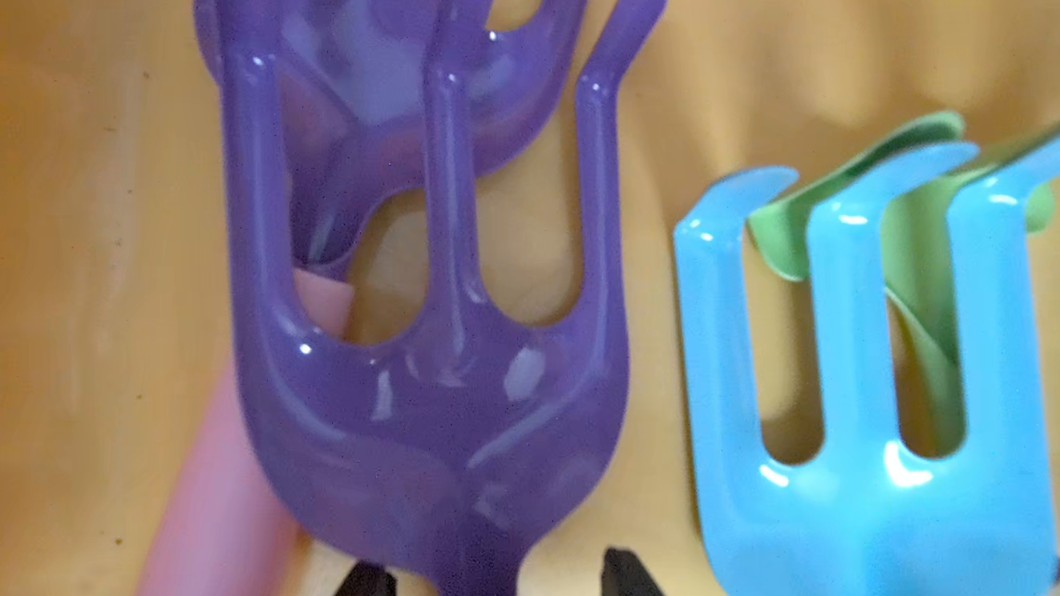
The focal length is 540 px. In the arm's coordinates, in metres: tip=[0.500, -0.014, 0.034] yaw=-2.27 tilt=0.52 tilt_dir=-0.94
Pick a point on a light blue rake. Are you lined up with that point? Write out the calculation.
Light blue rake: pixel (862, 504)
Spot straight below the gripper: (495, 576)
Error right in the picture ≈ 0.074 m
Error up in the picture ≈ 0.006 m
Picture right, in the arm's axes = (cos(yaw), sin(yaw)) = (cos(-2.27), sin(-2.27)) = (-0.644, -0.765)
Picture up, in the arm's axes = (-sin(yaw), cos(yaw)) = (0.765, -0.644)
Move = error right × picture right + error up × picture up = 0.074 × (-0.644, -0.765) + 0.006 × (0.765, -0.644) = (-0.043, -0.060) m
New position = tip + move = (0.500, -0.014) + (-0.043, -0.060) = (0.457, -0.074) m
Length of the move = √((-0.043)² + (-0.060)²) = 0.074 m
Lined up (within 0.02 m)? 0.074 ≥ 0.02, so no
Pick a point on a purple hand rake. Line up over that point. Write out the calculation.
Purple hand rake: pixel (430, 431)
Spot straight below the gripper: (495, 576)
Error right in the picture ≈ -0.012 m
Error up in the picture ≈ 0.027 m
Picture right, in the arm's axes = (cos(yaw), sin(yaw)) = (cos(-2.27), sin(-2.27)) = (-0.644, -0.765)
Picture up, in the arm's axes = (-sin(yaw), cos(yaw)) = (0.765, -0.644)
Move = error right × picture right + error up × picture up = -0.012 × (-0.644, -0.765) + 0.027 × (0.765, -0.644) = (0.028, -0.008) m
New position = tip + move = (0.500, -0.014) + (0.028, -0.008) = (0.528, -0.022) m
Length of the move = √(0.028² + (-0.008)²) = 0.029 m
Lined up before the move (within 0.02 m)? 0.029 ≥ 0.02, so no
